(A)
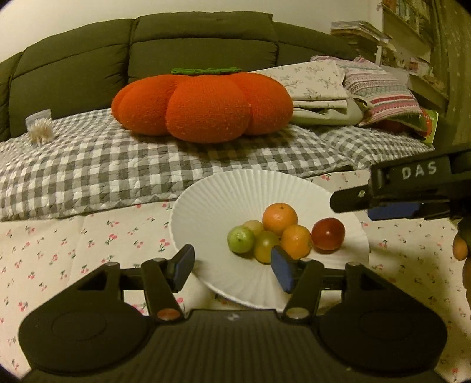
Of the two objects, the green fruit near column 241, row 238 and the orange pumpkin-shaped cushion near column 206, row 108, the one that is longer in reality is the orange pumpkin-shaped cushion.
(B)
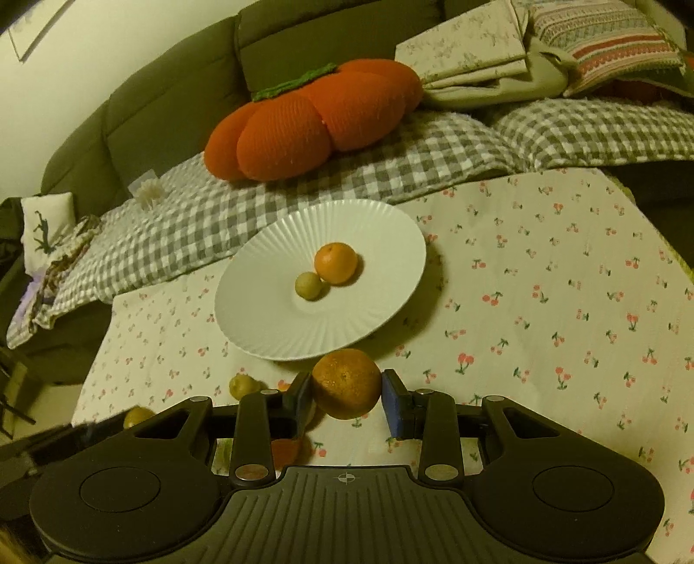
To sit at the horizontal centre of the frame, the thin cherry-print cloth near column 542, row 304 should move left.
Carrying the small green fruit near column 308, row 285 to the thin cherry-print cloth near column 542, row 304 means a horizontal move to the right in the frame.
